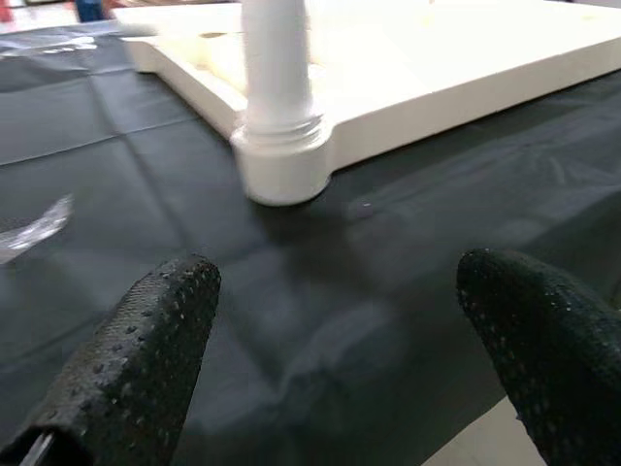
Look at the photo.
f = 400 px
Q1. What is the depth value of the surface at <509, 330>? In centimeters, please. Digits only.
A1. 8.0

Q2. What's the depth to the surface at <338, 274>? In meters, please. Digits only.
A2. 0.192

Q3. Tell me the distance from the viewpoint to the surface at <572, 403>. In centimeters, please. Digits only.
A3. 6.3

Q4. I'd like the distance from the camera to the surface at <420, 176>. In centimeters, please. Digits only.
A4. 25.5

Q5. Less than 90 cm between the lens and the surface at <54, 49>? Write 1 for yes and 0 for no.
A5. 1

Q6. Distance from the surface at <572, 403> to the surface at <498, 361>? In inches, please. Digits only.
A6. 0.8

